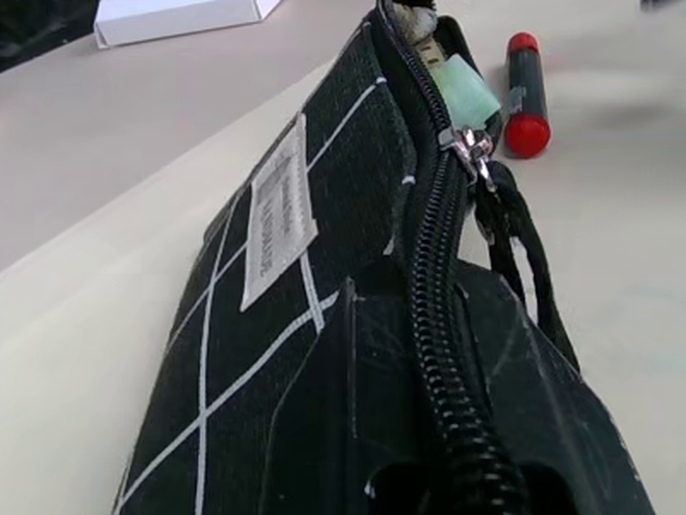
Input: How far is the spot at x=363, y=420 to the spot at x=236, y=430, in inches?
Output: 2.9 inches
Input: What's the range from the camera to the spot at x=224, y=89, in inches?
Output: Approximately 17.8 inches.
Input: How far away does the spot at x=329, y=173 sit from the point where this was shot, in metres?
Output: 0.152 metres or so.
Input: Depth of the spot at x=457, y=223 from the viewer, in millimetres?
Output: 91 millimetres or so.
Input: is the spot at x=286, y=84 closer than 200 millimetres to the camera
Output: No
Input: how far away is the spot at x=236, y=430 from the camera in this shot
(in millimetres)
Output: 132 millimetres.
